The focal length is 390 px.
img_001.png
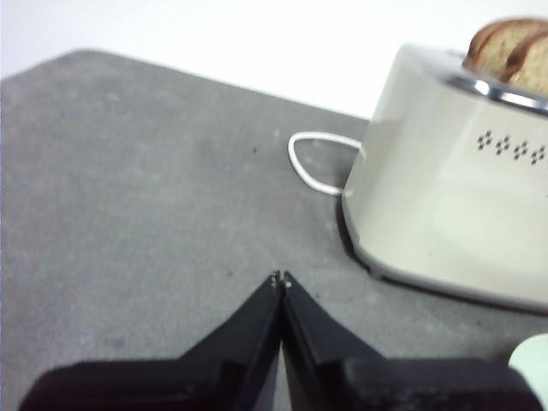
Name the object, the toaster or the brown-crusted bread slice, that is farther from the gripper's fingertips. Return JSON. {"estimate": "brown-crusted bread slice"}
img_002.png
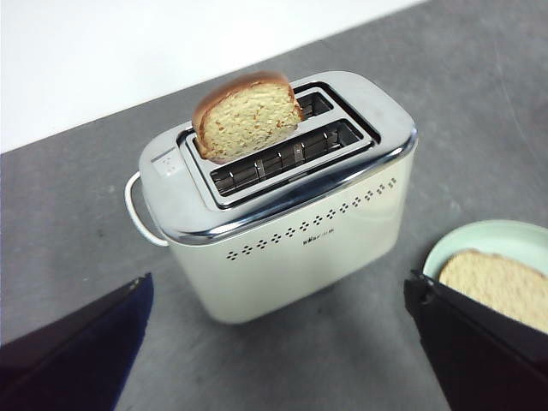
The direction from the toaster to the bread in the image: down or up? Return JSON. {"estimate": "up"}
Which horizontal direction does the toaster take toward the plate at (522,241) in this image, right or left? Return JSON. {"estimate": "right"}
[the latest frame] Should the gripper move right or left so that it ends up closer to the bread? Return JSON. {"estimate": "left"}
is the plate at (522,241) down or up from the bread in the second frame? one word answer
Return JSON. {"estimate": "down"}
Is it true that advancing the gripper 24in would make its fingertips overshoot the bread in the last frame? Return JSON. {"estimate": true}
